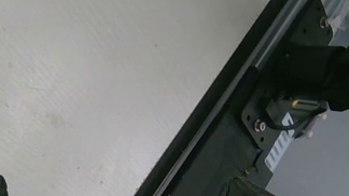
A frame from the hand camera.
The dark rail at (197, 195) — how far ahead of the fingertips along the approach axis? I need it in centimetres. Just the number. 15.9
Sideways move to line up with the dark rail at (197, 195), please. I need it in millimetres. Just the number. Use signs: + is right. 85
